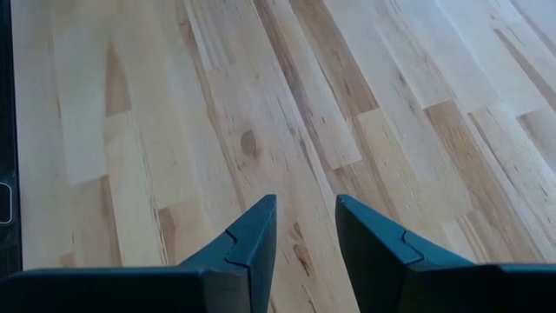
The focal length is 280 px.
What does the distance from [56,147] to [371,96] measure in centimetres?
36.6

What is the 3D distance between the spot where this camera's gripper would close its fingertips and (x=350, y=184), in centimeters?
19.5

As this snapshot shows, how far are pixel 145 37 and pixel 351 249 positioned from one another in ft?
1.27

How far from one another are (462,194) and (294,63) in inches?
9.30

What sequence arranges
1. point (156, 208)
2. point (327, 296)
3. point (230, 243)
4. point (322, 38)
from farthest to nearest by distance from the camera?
point (322, 38) > point (156, 208) > point (327, 296) > point (230, 243)

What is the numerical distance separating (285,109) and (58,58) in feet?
0.99

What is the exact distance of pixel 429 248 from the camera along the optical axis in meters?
0.06

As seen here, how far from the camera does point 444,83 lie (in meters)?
0.33

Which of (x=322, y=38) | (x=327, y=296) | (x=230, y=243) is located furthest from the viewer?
(x=322, y=38)

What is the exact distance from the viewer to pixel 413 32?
35.2cm

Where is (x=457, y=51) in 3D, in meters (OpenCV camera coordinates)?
(0.212, -0.128, 0.341)

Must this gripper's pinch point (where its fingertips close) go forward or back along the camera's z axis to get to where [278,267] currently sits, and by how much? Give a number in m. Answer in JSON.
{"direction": "forward", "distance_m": 0.164}

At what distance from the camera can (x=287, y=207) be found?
0.29 meters

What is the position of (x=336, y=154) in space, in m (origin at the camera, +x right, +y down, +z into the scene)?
(0.057, -0.002, 0.306)

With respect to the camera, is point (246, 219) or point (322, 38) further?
point (322, 38)

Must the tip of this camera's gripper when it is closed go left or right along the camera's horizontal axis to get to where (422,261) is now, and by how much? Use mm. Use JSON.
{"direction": "right", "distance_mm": 18}

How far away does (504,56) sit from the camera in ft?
1.11

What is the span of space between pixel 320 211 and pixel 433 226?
113 millimetres

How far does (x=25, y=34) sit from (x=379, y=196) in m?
0.49

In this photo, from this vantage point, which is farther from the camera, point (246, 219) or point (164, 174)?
point (164, 174)

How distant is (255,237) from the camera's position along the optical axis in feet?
0.23

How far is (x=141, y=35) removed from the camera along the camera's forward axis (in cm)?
36.3

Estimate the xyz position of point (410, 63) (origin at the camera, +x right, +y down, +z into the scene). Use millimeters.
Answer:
(152, -112, 338)

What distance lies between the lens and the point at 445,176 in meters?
0.29

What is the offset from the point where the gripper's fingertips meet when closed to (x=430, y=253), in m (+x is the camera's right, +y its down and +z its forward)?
(0.022, 0.003, -0.048)

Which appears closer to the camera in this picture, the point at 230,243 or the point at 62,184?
the point at 230,243

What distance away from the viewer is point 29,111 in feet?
1.09
